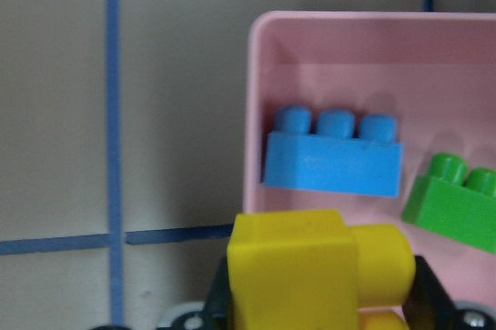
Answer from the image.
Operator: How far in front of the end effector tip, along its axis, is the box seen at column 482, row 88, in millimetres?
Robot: Around 189 millimetres.
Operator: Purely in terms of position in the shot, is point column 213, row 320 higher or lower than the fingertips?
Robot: Lower.
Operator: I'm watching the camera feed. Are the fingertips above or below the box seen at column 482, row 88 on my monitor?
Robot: Below.
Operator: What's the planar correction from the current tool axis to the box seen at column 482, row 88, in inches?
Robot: Right 5.4 inches, then up 2.5 inches.
